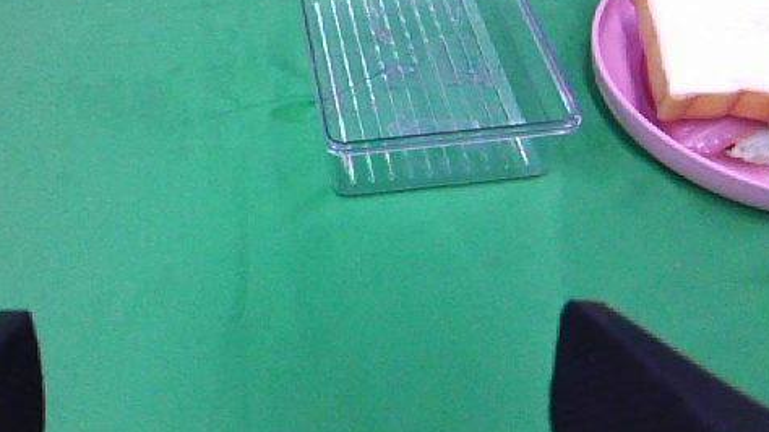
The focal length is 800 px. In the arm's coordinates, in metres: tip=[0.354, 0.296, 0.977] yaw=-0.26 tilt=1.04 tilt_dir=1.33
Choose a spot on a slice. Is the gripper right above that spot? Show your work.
Slice: pixel (727, 39)
Going straight down, the gripper lands: below the picture
Error right in the picture ≈ 0.239 m
Error up in the picture ≈ 0.273 m
Picture right, in the arm's axes = (cos(yaw), sin(yaw)) = (cos(-0.26), sin(-0.26)) = (0.966, -0.257)
Picture up, in the arm's axes = (-sin(yaw), cos(yaw)) = (0.257, 0.966)
Move = error right * picture right + error up * picture up = 0.239 * (0.966, -0.257) + 0.273 * (0.257, 0.966) = (0.301, 0.202) m
Target = tip + move = (0.354, 0.296) + (0.301, 0.202) = (0.655, 0.498) m
Distance to move = sqrt(0.301^2 + 0.202^2) = 0.362 m
Lined up (within 0.02 m)? 0.362 >= 0.02, so no
